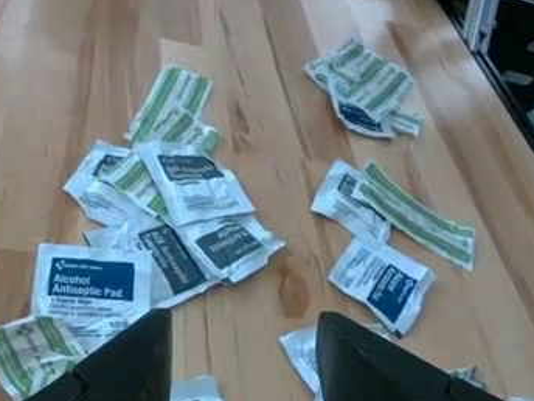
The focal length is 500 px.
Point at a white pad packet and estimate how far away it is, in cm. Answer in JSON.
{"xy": [93, 280], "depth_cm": 22.6}
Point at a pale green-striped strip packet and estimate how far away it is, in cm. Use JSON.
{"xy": [31, 348], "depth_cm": 19.2}
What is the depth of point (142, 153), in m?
0.276
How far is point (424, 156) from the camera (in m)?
0.366
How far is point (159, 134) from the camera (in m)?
0.294
